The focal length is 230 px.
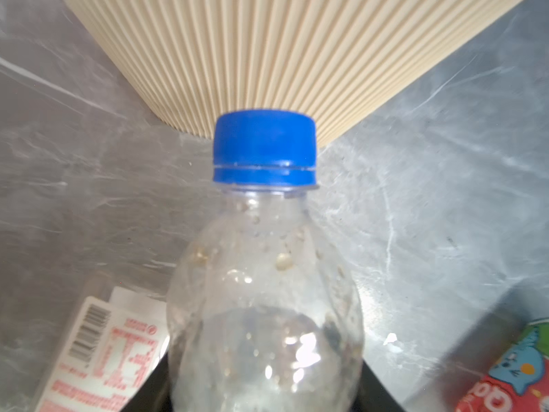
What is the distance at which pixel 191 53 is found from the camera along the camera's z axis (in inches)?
3.74

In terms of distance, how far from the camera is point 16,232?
166 millimetres

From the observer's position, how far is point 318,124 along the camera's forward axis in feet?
0.50

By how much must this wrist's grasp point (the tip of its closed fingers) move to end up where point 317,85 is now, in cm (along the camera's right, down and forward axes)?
(2.6, -10.2, 1.3)

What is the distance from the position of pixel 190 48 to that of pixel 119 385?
0.559 ft

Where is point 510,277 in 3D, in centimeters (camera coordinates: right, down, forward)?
(23.0, 6.5, 23.9)

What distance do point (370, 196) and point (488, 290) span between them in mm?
142

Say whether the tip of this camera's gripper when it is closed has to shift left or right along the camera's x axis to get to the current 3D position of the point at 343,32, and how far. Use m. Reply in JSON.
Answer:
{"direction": "right", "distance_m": 0.029}

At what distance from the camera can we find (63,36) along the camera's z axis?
188mm

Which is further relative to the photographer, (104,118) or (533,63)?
(533,63)

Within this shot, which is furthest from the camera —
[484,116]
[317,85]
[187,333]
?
[484,116]

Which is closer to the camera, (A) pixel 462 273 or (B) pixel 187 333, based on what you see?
(B) pixel 187 333

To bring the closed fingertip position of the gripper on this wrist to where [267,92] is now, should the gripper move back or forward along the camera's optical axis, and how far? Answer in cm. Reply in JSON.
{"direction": "forward", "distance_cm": 2.1}

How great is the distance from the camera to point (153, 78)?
12.3 centimetres

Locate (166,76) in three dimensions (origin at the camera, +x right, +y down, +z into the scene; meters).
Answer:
(-0.057, -0.064, 0.117)

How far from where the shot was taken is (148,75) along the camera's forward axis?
123mm

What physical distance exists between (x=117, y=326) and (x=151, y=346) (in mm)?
23

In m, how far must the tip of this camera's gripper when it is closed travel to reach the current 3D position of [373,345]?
0.16

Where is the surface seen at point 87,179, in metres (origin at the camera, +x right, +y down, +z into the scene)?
(-0.153, -0.021, 0.179)

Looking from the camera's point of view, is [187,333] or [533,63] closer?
[187,333]

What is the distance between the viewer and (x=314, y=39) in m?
0.08

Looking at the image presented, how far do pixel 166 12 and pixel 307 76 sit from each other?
5.8 cm

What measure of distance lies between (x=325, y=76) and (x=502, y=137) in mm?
272

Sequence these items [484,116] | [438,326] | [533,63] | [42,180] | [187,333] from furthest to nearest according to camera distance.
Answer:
[533,63] > [484,116] > [438,326] > [42,180] > [187,333]

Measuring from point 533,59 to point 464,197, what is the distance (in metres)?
0.19

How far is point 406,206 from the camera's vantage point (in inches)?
8.99

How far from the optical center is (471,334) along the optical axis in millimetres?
225
